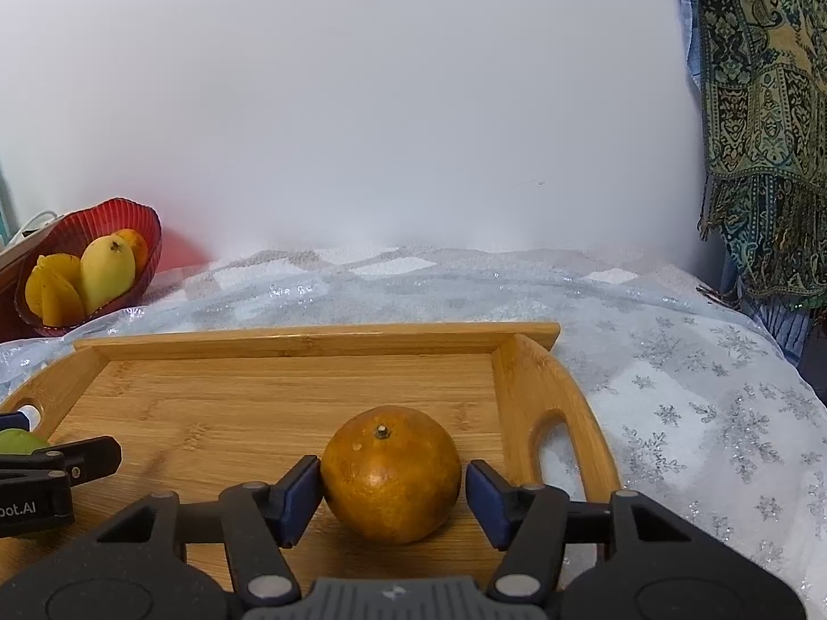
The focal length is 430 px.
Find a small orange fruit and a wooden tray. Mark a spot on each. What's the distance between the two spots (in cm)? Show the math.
Small orange fruit: at (389, 466), depth ≈ 14.1 cm
Wooden tray: at (206, 412), depth ≈ 23.9 cm
Gap across the image ≈ 11.3 cm
Depth gap = 23.9 − 14.1 = 9.8 cm
Straight-line distance = √(gap across the image² + depth gap²) = √(11.3² + 9.8²) = 15.0 cm
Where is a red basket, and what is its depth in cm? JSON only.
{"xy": [73, 232], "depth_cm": 45.8}
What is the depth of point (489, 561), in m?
0.152
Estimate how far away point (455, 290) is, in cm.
36.7
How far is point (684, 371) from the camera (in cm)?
25.0
